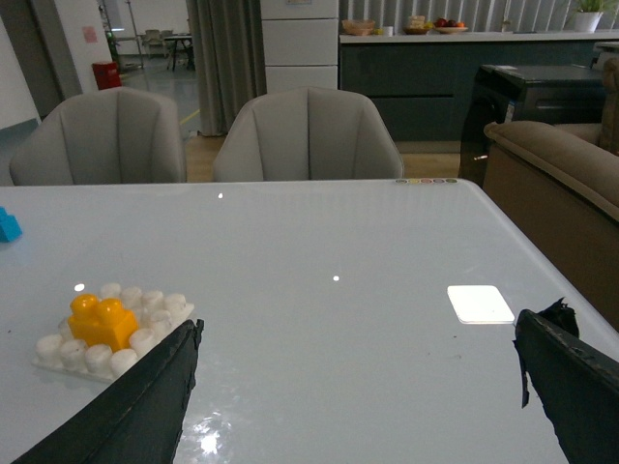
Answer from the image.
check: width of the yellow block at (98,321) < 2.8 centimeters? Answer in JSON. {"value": false}
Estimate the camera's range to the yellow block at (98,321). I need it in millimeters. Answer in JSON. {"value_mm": 407}
